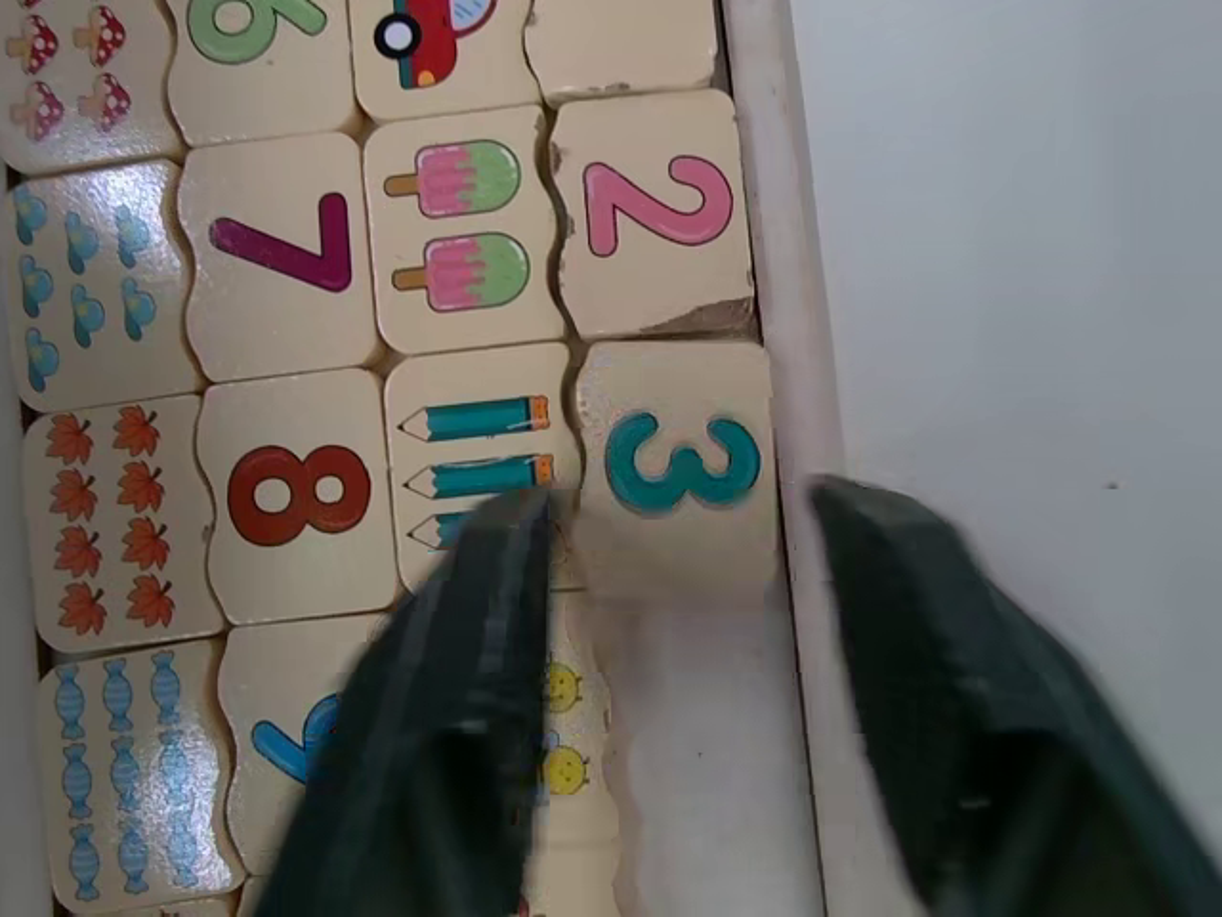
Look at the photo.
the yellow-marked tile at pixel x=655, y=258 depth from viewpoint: 11.1cm
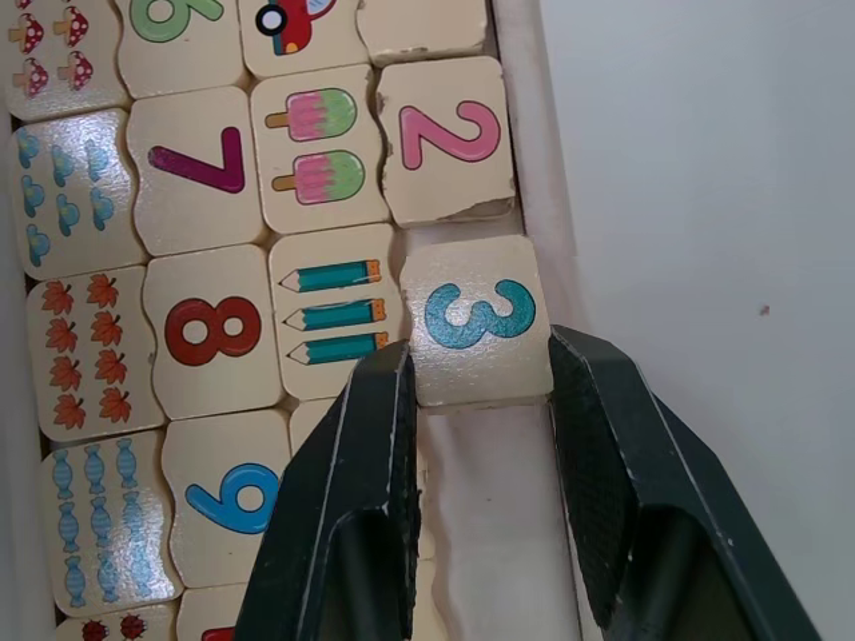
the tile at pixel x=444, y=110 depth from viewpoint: 11.5cm
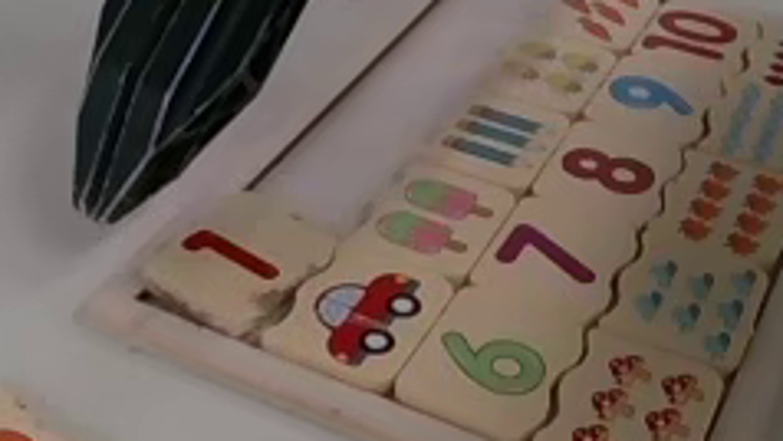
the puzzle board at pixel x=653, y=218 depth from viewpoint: 28.7cm
